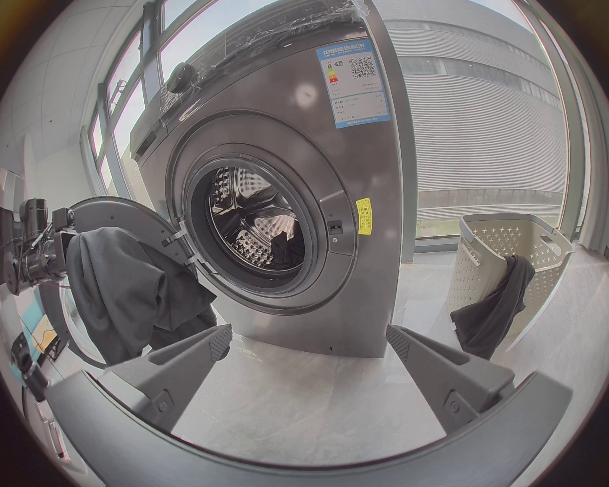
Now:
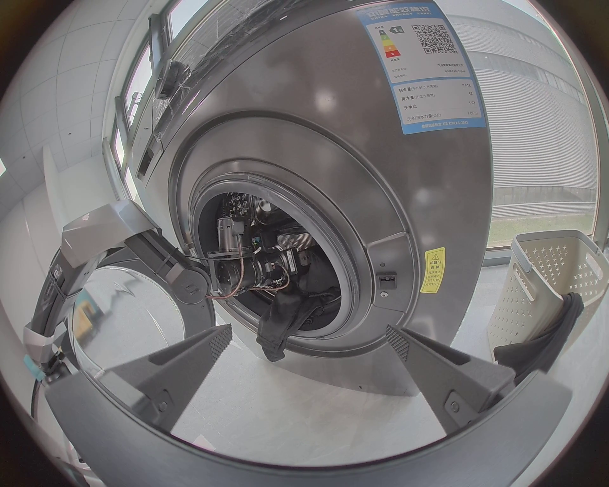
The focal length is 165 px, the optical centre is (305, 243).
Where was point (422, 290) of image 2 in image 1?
[359, 232]
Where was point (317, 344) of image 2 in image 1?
[288, 304]
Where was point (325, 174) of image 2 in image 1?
[291, 153]
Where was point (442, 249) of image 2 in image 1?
[368, 199]
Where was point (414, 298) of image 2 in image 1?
[356, 241]
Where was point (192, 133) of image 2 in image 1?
[196, 122]
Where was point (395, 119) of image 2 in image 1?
[332, 119]
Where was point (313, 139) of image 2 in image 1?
[284, 131]
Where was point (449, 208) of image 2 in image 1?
[369, 171]
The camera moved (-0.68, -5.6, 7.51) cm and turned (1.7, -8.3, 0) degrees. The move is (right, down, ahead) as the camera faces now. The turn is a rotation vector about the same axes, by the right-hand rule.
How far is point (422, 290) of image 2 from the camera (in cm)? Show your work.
In image 1: (359, 232)
Lens distortion: too large to triangulate
Depth ≈ 14.6 cm
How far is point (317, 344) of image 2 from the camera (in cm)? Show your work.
In image 1: (288, 304)
Lens distortion: too large to triangulate
Depth ≈ 30.2 cm
